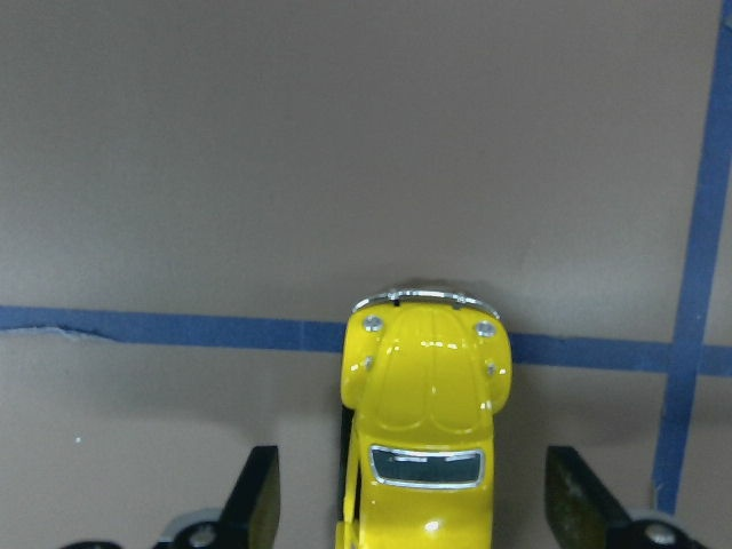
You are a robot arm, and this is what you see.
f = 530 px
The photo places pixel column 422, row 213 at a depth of 6.4 in.
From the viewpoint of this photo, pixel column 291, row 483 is 6.8 in away.
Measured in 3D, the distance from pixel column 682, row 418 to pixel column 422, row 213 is 4.3 in.
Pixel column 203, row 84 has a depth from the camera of 6.1 in.
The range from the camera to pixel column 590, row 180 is 6.3 in.
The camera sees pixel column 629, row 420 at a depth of 6.8 in.
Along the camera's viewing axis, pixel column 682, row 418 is 6.8 in out.
